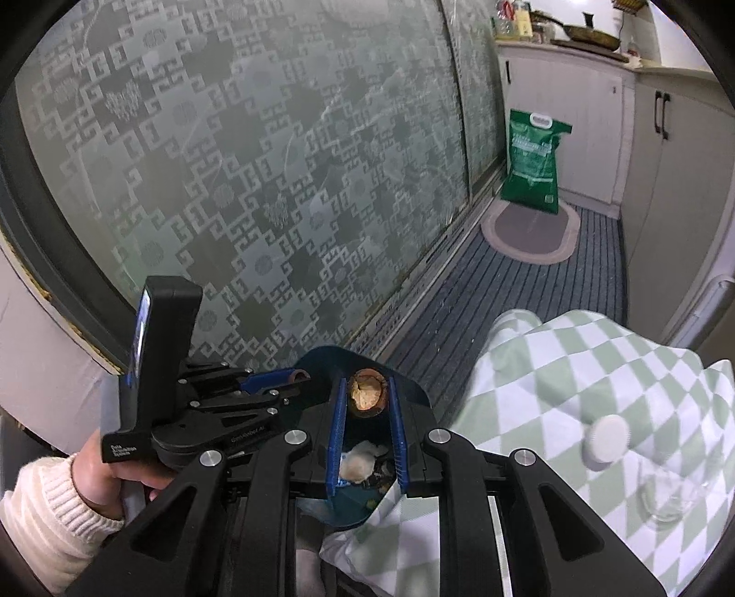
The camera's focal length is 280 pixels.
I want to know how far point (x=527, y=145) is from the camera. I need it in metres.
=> 0.864 metres
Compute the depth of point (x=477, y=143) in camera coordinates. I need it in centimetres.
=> 86.8 centimetres
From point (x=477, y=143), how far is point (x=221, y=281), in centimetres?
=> 99.8 centimetres
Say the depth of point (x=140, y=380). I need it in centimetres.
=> 10.7 centimetres
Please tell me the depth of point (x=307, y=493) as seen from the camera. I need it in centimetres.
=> 6.7 centimetres
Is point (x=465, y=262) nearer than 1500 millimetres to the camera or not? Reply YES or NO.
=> YES
